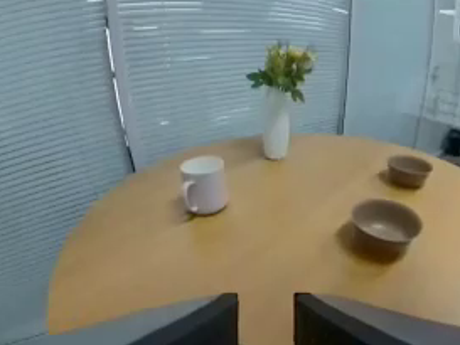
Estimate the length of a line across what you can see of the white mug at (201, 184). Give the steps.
Real span ≈ 7.6 cm
Endpoints: (182, 186), (224, 183)
Span in the image = sqrt((224 - 182)^2 + (186 - 183)^2) = 42 px
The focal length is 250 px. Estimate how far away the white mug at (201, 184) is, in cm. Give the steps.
Distance from the camera = focal length * real span / span in the image = 250 * 7.6 / 42 = 45.2 cm
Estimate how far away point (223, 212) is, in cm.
49.2
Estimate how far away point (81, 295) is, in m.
0.300
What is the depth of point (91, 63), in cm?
65.3
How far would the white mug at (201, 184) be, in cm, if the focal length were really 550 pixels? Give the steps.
Distance from the camera = focal length * real span / span in the image = 550 * 7.6 / 42 = 99.5 cm
